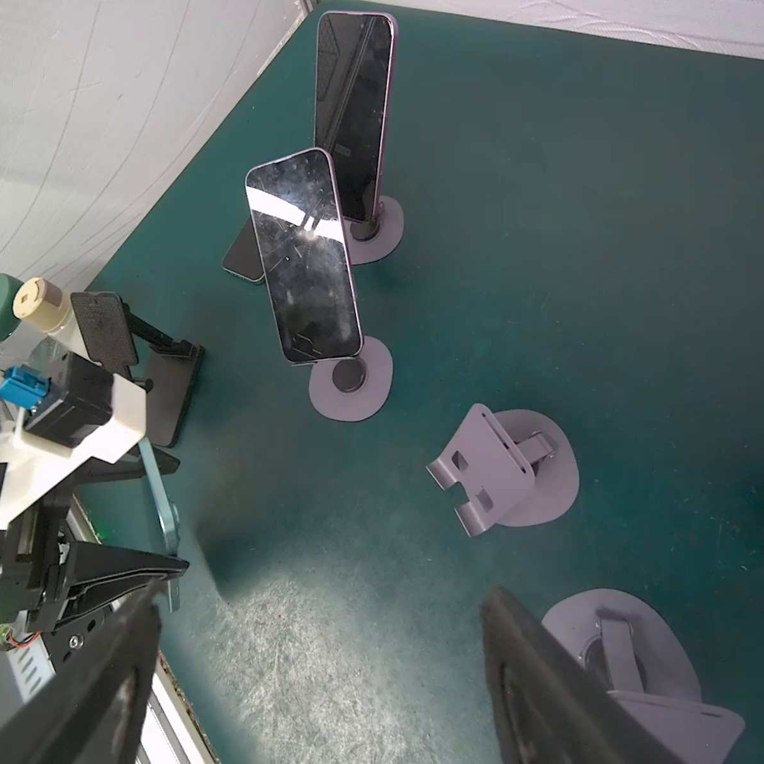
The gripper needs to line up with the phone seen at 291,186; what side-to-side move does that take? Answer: Left by 1.8 cm
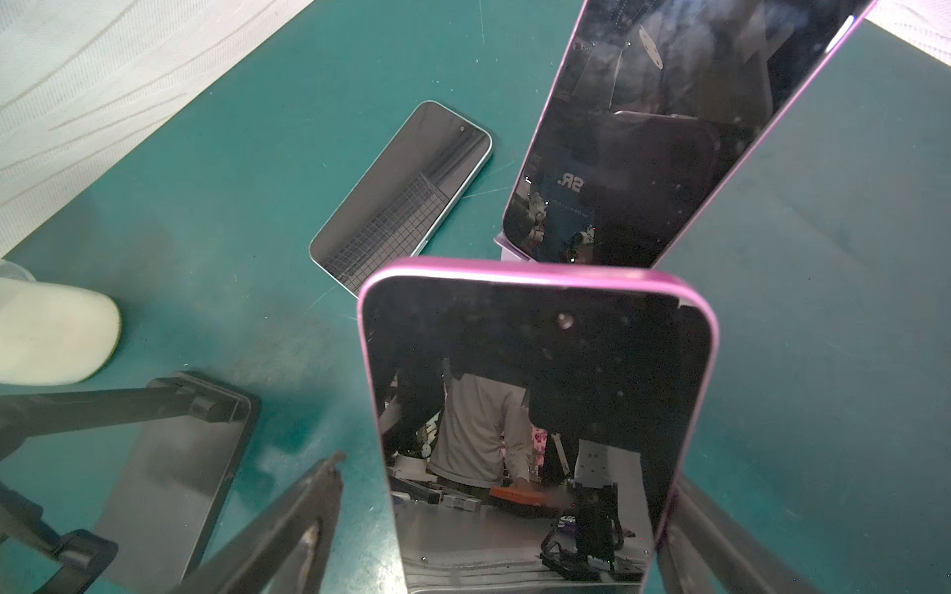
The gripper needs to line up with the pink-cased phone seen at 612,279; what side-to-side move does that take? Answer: Right by 2.3 cm
